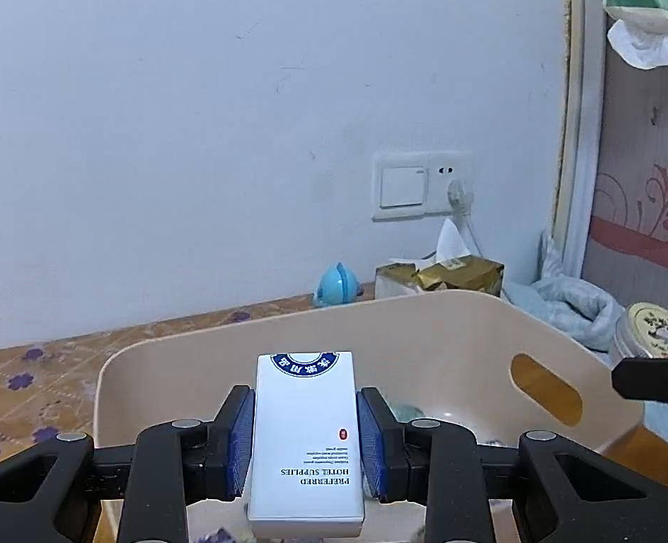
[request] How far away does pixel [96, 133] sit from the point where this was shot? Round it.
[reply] ~20 inches
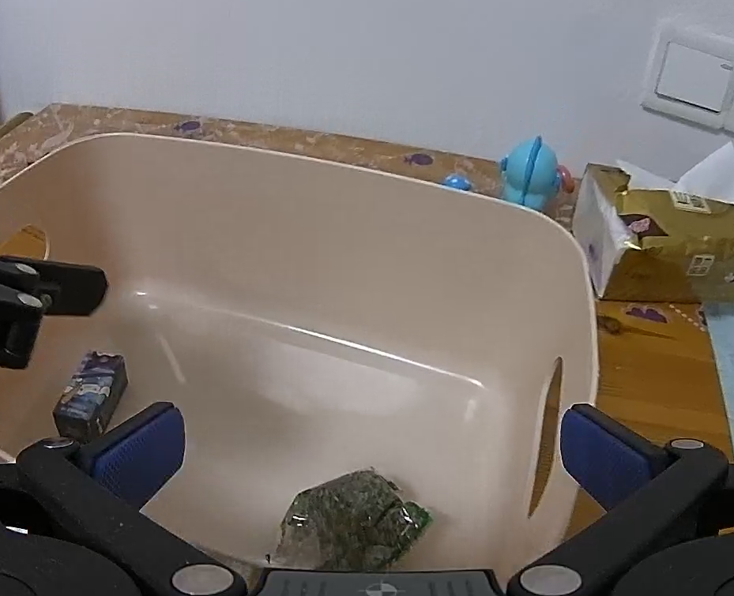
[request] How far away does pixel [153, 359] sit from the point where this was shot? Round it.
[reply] ~14 inches
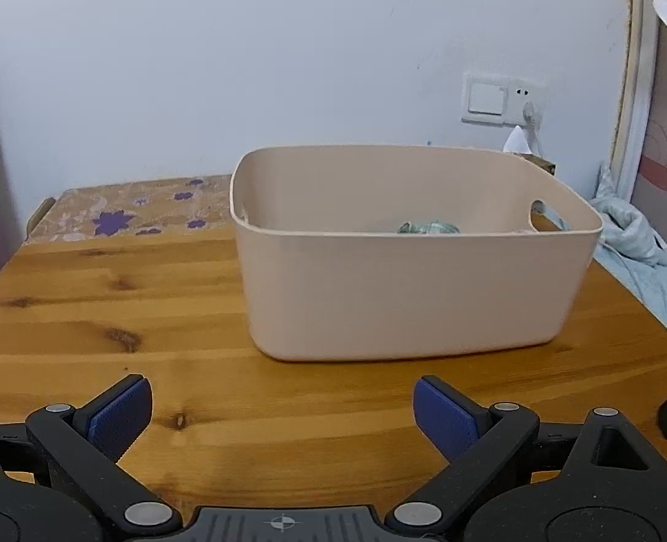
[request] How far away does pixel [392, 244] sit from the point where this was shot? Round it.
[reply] ~11 inches
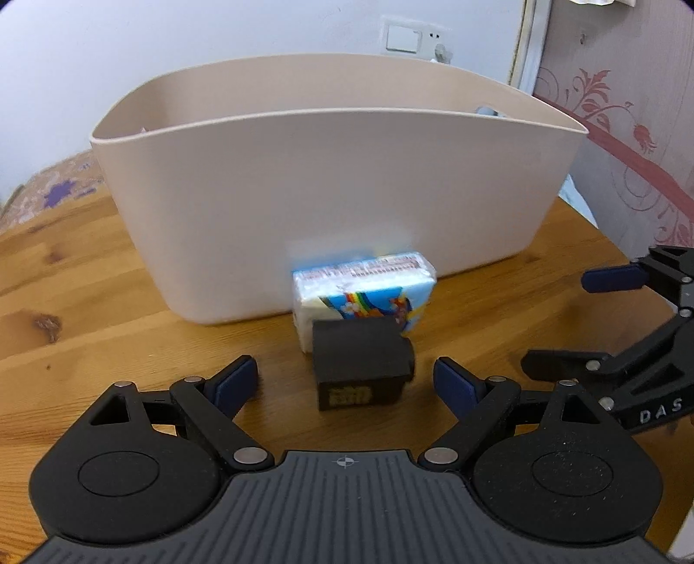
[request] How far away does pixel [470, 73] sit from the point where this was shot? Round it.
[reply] ~10 inches
